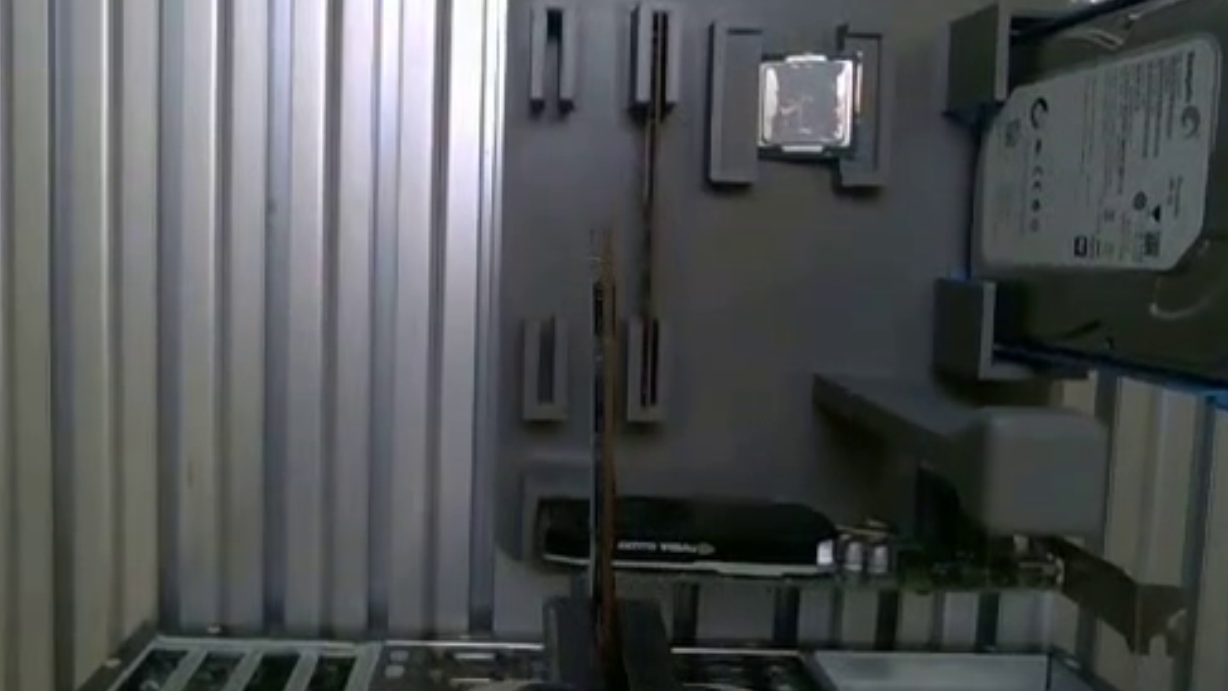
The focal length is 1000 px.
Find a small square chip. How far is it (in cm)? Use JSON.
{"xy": [810, 104], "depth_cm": 34.9}
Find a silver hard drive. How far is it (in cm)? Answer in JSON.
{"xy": [1148, 172], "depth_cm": 26.5}
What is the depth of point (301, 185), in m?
0.362
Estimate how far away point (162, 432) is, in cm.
36.8
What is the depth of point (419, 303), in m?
0.366
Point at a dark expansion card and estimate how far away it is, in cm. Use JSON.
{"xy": [707, 535], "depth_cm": 30.0}
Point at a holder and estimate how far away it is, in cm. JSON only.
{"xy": [735, 339], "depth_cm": 36.4}
